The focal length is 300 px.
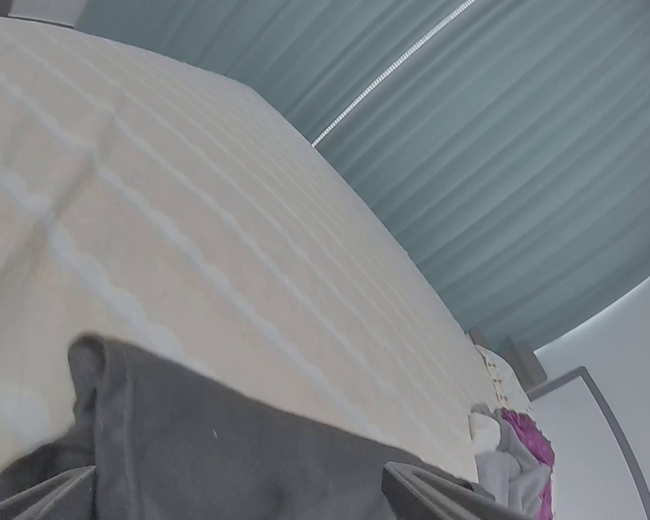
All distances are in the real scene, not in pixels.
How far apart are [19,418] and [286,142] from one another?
0.839 metres

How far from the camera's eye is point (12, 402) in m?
0.064

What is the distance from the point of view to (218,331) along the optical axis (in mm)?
179

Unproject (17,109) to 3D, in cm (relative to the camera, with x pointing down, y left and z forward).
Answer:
(-13.6, 22.3, 15.3)

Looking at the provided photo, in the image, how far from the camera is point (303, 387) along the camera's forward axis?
0.211m

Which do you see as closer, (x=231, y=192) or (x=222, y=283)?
(x=222, y=283)

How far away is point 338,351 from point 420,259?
4.597 feet

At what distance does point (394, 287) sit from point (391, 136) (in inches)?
38.85

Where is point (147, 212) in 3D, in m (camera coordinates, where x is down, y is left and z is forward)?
(-0.040, 0.125, 0.198)

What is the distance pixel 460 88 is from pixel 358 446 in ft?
5.036

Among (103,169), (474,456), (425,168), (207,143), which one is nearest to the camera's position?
(103,169)

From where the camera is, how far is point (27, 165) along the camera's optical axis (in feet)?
0.438

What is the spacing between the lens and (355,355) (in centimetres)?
31.1

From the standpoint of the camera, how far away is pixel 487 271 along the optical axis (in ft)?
5.181

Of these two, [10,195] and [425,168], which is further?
[425,168]

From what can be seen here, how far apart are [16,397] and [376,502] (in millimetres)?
235

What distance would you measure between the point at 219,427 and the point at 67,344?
83mm

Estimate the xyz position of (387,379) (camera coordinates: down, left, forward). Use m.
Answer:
(0.134, -0.076, 0.339)

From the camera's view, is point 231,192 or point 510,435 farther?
point 510,435

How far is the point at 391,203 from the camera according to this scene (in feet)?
4.992

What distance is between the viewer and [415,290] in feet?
2.874

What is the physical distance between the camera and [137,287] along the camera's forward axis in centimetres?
14.9

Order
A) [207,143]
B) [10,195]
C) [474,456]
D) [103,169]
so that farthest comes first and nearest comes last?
[474,456], [207,143], [103,169], [10,195]
